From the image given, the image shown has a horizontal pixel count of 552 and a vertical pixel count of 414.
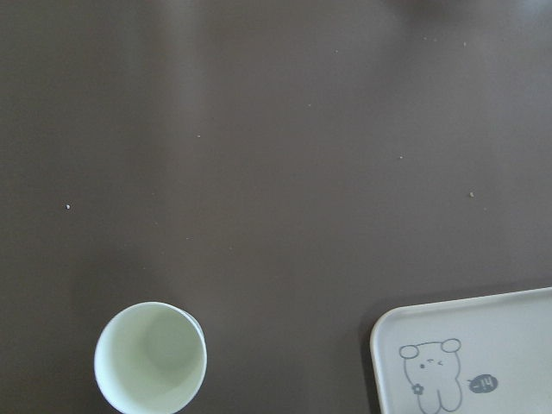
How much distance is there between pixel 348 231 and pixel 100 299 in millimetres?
237

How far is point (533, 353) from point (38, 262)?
1.540 ft

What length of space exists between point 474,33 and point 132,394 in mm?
488

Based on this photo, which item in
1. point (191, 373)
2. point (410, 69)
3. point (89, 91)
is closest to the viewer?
point (191, 373)

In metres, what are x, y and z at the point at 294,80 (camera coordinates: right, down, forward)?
(0.019, -0.133, 0.415)

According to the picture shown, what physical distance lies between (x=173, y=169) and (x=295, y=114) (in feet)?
0.438

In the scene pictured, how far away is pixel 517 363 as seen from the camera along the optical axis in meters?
0.378

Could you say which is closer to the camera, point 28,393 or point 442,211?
point 28,393

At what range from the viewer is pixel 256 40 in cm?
42.0

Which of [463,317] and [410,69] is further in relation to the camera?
[410,69]

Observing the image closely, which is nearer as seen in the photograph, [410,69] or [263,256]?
[263,256]

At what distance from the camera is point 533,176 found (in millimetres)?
417

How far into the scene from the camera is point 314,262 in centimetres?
38.2

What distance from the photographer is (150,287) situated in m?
0.365

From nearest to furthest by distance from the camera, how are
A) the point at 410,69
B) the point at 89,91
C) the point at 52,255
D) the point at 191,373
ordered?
the point at 191,373, the point at 52,255, the point at 89,91, the point at 410,69

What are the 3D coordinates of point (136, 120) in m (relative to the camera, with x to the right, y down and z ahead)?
(-0.137, -0.087, 0.394)

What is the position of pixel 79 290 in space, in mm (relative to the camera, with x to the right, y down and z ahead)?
(-177, 73, 360)

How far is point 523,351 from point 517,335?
16 millimetres

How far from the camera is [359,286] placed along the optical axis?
381 mm

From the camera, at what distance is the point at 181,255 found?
0.373 meters

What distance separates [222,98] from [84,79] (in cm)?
13.7

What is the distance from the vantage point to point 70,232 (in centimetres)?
36.9

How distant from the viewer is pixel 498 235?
0.402m
